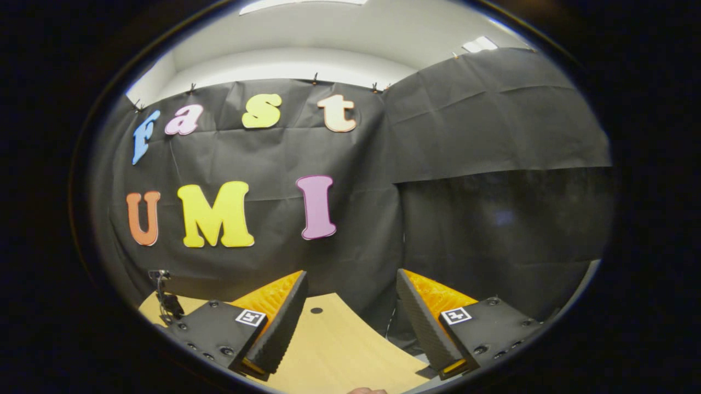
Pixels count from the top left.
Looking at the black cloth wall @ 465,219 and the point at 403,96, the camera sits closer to the black cloth wall @ 465,219.
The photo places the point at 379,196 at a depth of 89.8cm.
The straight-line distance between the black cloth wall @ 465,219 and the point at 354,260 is 57.9cm.
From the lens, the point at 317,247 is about 76.1cm away.
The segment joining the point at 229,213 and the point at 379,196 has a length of 72.2cm.
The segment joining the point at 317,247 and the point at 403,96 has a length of 103.4cm.
